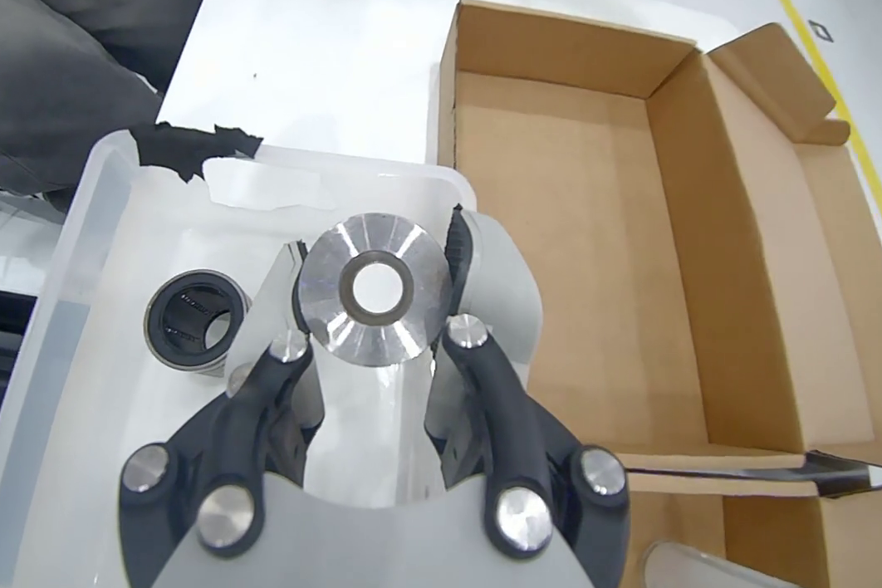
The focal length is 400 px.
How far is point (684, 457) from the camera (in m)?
0.20
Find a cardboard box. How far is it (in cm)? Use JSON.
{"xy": [580, 255], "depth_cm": 30.4}
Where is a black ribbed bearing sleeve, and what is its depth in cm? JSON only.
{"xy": [196, 319], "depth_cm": 23.8}
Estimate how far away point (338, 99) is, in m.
0.34
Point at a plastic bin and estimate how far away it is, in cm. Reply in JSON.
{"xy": [82, 194], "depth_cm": 18.6}
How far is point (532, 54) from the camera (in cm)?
33.6
